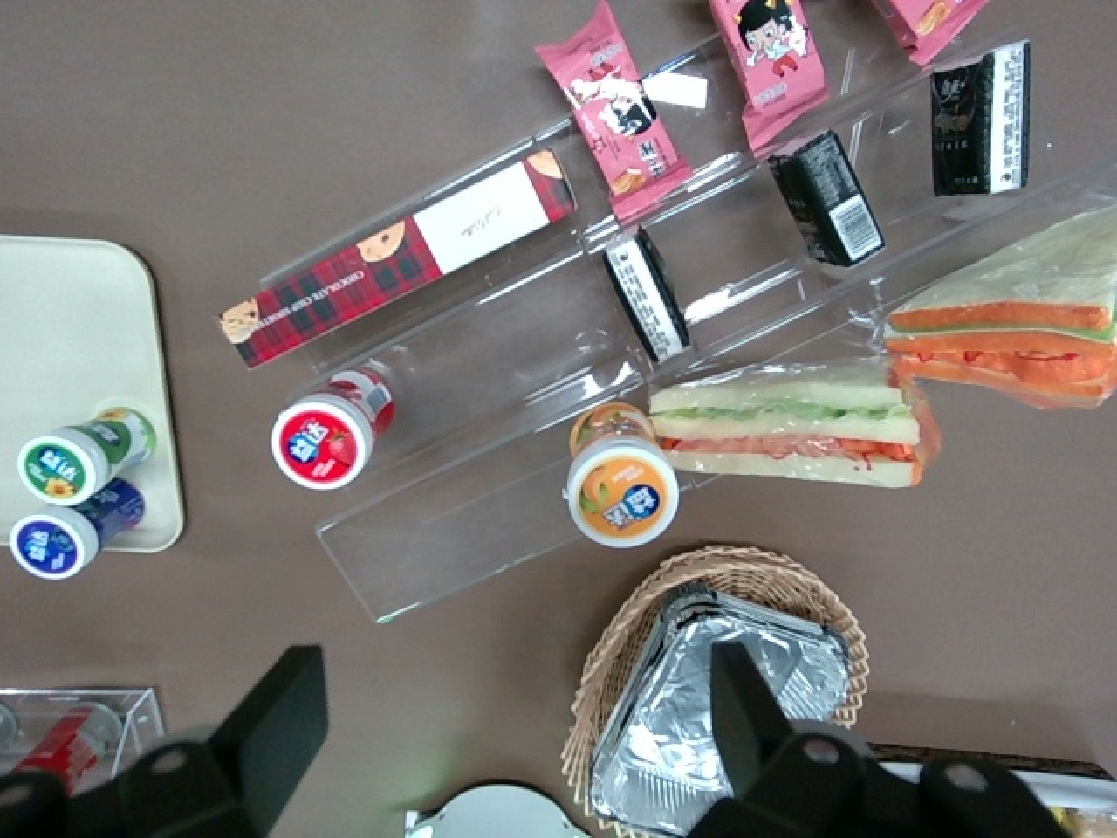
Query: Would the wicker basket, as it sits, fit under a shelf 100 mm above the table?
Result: Yes
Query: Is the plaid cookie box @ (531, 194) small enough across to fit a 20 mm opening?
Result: No
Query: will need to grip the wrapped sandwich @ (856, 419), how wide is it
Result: 54 mm
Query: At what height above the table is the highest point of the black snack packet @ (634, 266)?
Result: 146 mm
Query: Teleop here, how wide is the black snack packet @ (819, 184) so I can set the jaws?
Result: 39 mm
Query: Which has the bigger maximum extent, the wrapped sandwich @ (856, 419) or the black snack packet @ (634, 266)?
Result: The wrapped sandwich
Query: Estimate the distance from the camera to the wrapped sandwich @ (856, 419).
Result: 306 mm
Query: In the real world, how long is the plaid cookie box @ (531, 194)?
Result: 237 mm
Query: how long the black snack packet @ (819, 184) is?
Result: 72 mm
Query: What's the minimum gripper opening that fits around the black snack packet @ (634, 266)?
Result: 28 mm
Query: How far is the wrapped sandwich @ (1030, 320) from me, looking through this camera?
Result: 302 mm
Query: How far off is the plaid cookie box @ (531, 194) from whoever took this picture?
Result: 400 mm
